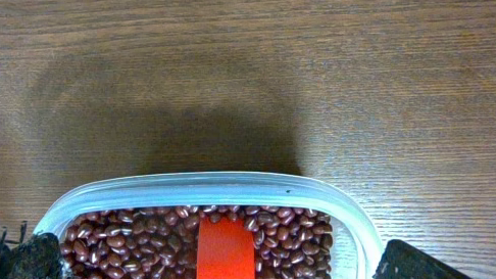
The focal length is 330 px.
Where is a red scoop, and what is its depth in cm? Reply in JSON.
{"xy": [226, 248], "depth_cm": 16.2}
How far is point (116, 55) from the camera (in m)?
0.20
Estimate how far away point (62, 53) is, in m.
0.20
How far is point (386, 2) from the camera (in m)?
0.19
